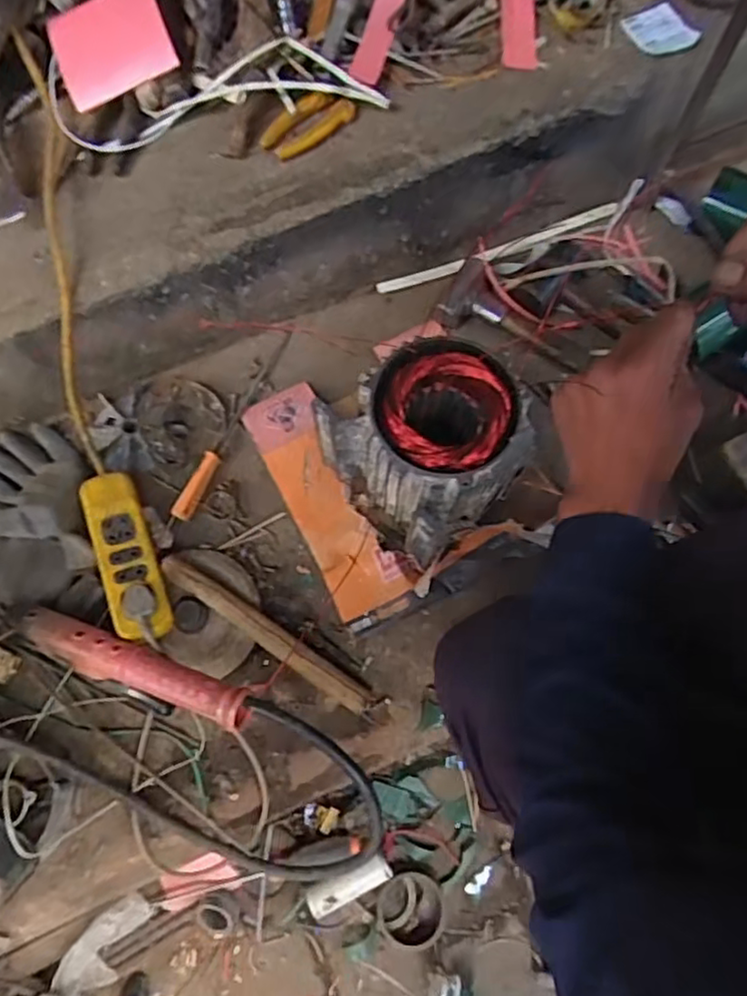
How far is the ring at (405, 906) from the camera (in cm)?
76.6
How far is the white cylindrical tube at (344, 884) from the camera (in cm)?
76.9
